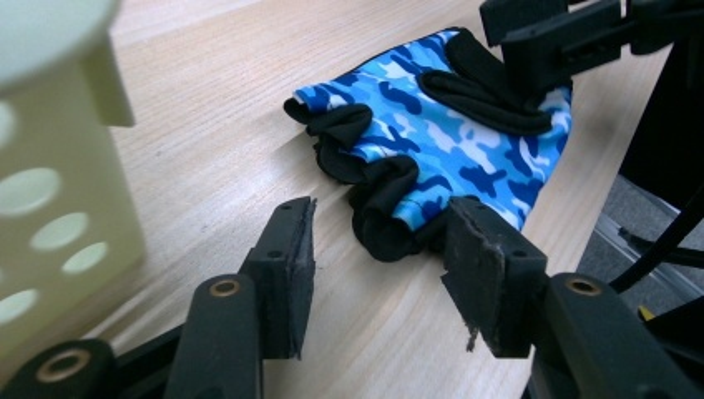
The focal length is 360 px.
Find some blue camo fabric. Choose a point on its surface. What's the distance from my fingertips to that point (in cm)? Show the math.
Where the fingertips would meet: pixel (382, 223), depth ≈ 11.4 cm
Blue camo fabric: pixel (480, 162), depth ≈ 13.1 cm
Forward = object depth - fingertip depth = 13.1 - 11.4 = 1.7 cm
Right of the fingertips ≈ 3.7 cm
Down from the fingertips ≈ -2.1 cm
Distance = √(forward² + right² + down²) = √(1.7² + 3.7² + (-2.1)²) = 4.6 cm
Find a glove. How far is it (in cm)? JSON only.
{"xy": [424, 127], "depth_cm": 13.3}
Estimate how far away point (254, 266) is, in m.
0.067
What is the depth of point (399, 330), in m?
0.115
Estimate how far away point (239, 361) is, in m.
0.049
